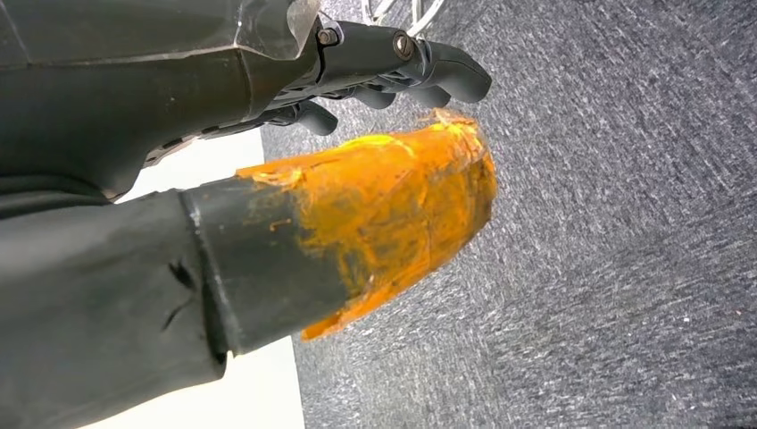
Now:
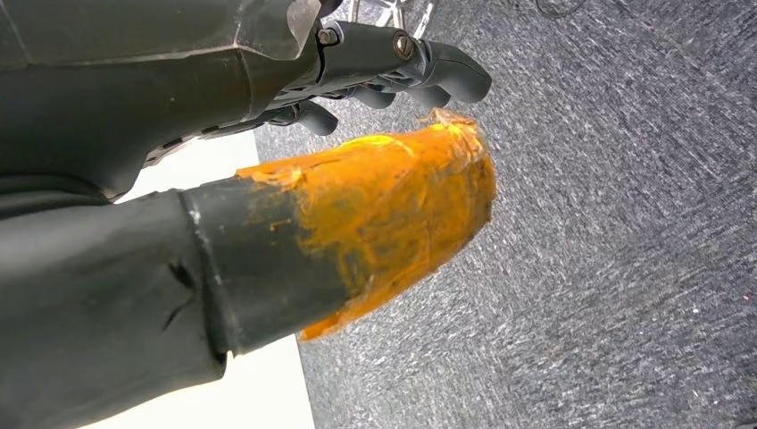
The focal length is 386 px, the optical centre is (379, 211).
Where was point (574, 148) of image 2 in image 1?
[586, 143]
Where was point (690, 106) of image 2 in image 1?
[713, 113]
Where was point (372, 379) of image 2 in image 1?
[359, 348]
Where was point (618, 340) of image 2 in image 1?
[605, 338]
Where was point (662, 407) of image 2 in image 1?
[640, 406]
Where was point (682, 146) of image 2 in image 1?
[698, 153]
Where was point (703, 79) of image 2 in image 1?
[732, 85]
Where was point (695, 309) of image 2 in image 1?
[686, 318]
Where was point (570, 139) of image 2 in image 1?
[583, 134]
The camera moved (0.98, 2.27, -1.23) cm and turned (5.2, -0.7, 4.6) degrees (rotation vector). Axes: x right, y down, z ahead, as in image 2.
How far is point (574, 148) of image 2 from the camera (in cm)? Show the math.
Match in image 1: (586, 143)
Lens distortion: small
Corrected for the turn = (586, 143) rotated by (-5.2, 0.7, -4.6) degrees = (585, 162)
Parallax in y = 162 − 148 = 14 px
Pixels from centre = 162 − 211 = -49 px
Depth = (focal length × move down − pixels from centre × move ahead) ÷ parallax = (386 × 2.27 − (-49) × (-1.23)) ÷ 14 = (876.22 − 60.27) ÷ 14 = 815.95 ÷ 14 = 58.3 cm
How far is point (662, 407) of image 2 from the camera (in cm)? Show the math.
Match in image 1: (640, 406)
Lens distortion: small
Corrected for the turn = (640, 406) rotated by (-5.2, 0.7, -4.6) degrees = (677, 431)
Parallax in y = 431 − 407 = 24 px
Pixels from centre = 431 − 211 = 220 px
Depth = (focal length × move down − pixels from centre × move ahead) ÷ parallax = (386 × 2.27 − 220 × (-1.23)) ÷ 24 = (876.22 − (-270.6)) ÷ 24 = 1146.82 ÷ 24 = 47.8 cm
